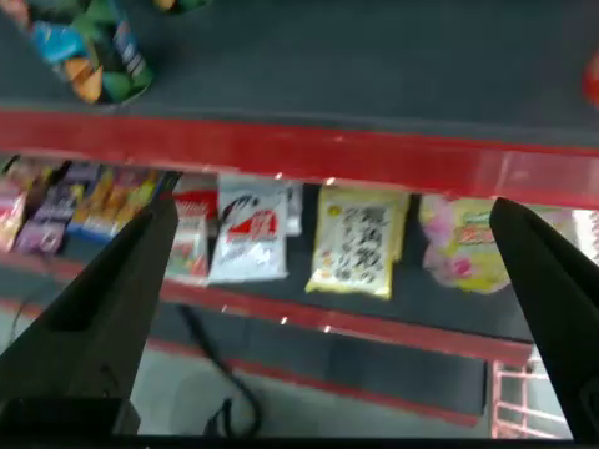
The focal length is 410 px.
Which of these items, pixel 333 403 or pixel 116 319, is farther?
pixel 333 403

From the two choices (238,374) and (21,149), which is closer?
(21,149)

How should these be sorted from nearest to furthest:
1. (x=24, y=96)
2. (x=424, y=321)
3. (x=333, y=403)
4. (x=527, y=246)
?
(x=527, y=246) < (x=24, y=96) < (x=424, y=321) < (x=333, y=403)

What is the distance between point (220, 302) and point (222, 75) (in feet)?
1.508

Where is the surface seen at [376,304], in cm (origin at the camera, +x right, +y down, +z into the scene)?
(12.0, 12.6, 64.3)

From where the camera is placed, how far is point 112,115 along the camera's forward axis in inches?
12.83

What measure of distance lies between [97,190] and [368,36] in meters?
0.660

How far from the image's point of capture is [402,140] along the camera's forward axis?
270mm

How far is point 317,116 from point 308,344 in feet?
2.585

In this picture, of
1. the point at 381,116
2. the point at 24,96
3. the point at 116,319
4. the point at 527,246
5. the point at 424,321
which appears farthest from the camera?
the point at 424,321

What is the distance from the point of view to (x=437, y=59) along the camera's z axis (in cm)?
29.4

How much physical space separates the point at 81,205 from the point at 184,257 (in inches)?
10.12

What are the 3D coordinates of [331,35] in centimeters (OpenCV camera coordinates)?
(2.6, -15.1, 32.9)

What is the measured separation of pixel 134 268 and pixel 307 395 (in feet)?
3.319

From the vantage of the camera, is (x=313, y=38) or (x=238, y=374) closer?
(x=313, y=38)

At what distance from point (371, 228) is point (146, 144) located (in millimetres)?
425

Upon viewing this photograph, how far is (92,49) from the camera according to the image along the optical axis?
0.286 metres

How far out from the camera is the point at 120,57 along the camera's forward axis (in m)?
0.304

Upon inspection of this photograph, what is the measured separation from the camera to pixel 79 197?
82.7 cm

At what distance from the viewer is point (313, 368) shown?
3.142ft

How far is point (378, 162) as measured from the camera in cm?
28.3

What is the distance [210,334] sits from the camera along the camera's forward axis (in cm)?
104.4

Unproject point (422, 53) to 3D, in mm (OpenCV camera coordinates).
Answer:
(90, -125, 300)
